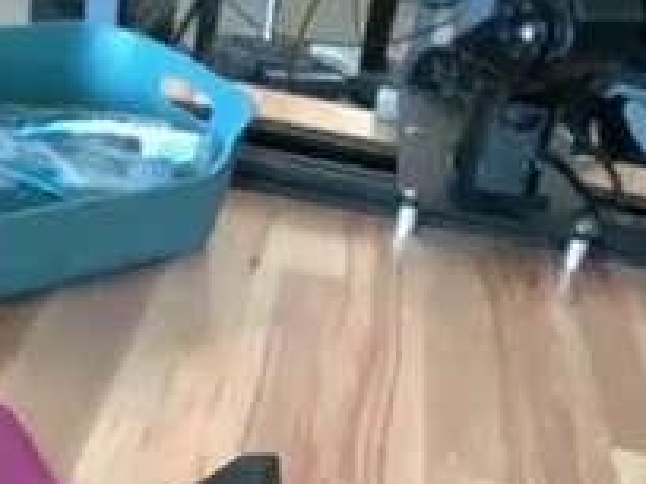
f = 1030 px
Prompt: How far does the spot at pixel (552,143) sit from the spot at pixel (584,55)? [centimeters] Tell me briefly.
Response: Somewhere around 7.6cm.

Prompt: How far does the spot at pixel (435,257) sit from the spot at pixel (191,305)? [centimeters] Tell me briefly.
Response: Somewhere around 16.3cm.

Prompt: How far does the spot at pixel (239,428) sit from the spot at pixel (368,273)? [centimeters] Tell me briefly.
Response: Somewhere around 16.7cm.

